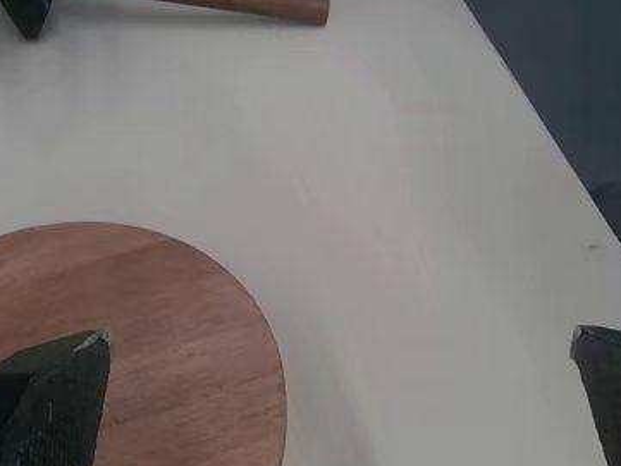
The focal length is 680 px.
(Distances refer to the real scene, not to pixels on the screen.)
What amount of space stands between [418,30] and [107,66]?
0.473 ft

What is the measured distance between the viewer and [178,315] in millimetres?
207

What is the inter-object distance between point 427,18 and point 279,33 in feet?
0.235

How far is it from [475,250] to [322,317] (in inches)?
2.41

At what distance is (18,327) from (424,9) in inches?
9.48

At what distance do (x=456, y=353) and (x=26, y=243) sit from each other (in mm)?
146

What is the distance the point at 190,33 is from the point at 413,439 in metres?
0.218

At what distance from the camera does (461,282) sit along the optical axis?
0.230m

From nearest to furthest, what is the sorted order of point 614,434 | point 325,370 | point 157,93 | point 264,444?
point 614,434 → point 264,444 → point 325,370 → point 157,93

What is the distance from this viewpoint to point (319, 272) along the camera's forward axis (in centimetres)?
23.1

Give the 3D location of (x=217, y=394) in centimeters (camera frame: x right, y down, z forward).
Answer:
(-2.6, 4.6, 19.0)

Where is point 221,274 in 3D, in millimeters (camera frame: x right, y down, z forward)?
(-29, 14, 218)

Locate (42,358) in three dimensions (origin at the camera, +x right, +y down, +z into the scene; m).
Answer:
(-0.033, 0.016, 0.082)

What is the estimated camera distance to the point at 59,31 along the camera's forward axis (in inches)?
12.66

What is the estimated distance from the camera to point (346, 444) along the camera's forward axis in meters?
0.191

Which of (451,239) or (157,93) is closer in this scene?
(451,239)

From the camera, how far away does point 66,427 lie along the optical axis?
0.261 feet

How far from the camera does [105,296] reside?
0.694 feet

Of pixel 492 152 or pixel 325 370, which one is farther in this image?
pixel 492 152

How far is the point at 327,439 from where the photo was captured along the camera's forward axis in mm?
192

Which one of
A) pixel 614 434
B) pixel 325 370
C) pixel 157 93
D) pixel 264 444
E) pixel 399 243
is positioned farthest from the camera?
pixel 157 93

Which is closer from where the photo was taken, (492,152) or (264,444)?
(264,444)

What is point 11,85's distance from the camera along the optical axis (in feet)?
0.974
